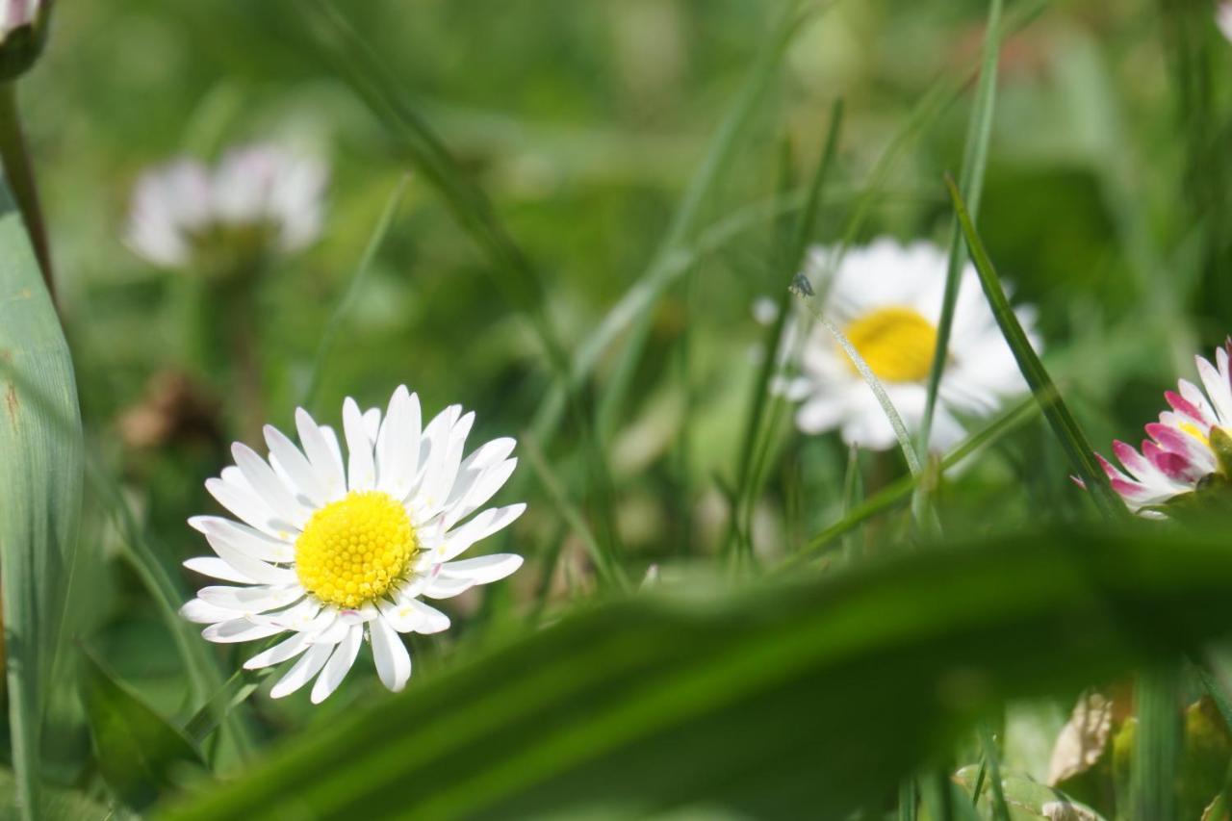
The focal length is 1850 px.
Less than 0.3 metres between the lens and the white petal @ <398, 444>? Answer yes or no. yes
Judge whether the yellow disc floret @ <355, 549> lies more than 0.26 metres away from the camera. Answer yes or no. no
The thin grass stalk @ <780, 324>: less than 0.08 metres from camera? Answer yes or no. no
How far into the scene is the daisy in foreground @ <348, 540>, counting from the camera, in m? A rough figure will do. Around 0.12 metres.
